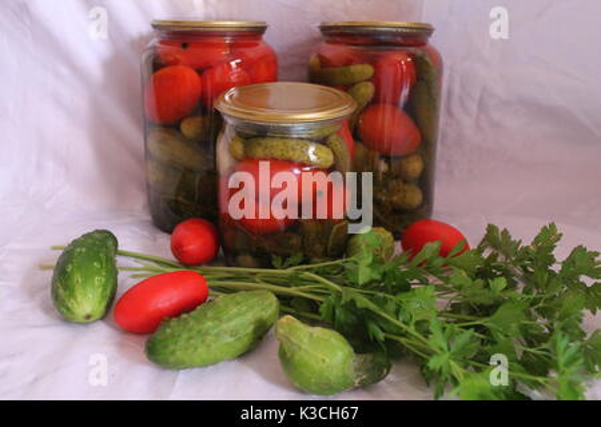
1. Estimate the true distance between the glass jar at pixel (389, 110) and the red tomato at pixel (159, 300). Tell me briefly.
8.6 in or so.
2. Does a 2 in opening suffice to grasp the green cucumber at pixel (214, 331) across its width? (yes/no)
yes
3. What's your best estimate of how long the glass jar at pixel (389, 110) is? Tell me briefly.
Estimated 5.7 in.
4. Tell me how long the green cucumber at pixel (214, 331) is, end to end. Tell me briefly.
3.1 in.
5. What's your best estimate of how long the red tomato at pixel (159, 300) is? Tell me briefly.
It measures roughly 2.3 in.
6. length the screw-on lid at pixel (286, 103) please
Tell me briefly.
I'd say 3.6 in.
